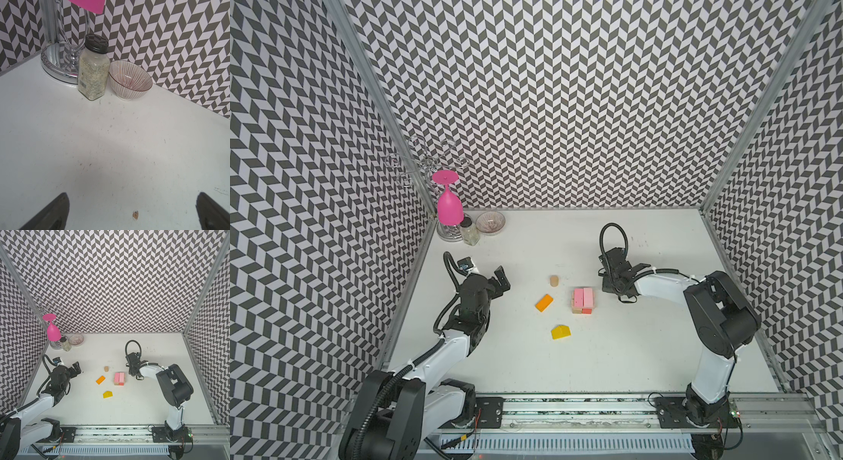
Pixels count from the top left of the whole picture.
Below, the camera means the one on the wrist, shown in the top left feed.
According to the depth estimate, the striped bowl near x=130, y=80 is 0.364 m from the camera.
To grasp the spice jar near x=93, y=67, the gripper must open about 0.060 m.
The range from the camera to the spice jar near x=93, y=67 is 0.247 m.
